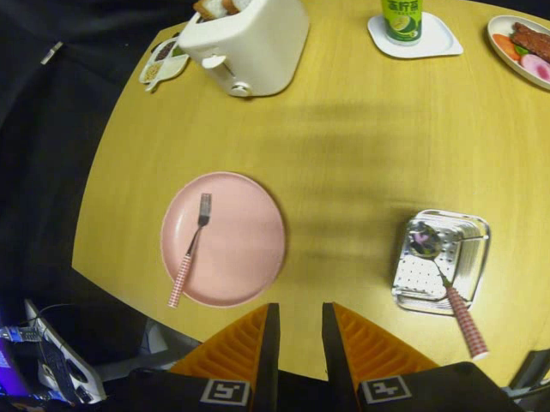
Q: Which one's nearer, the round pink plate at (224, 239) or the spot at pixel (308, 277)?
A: spot at pixel (308, 277)
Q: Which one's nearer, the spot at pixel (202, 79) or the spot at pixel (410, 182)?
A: spot at pixel (410, 182)
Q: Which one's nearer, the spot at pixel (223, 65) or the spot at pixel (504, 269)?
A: spot at pixel (504, 269)
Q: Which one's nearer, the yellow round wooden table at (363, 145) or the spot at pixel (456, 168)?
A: spot at pixel (456, 168)
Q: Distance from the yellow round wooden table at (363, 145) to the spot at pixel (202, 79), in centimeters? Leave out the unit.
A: 36.5
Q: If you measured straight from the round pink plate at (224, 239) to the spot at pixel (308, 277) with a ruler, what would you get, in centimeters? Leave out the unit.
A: 13.4
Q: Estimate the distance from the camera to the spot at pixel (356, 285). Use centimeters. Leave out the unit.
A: 30.9
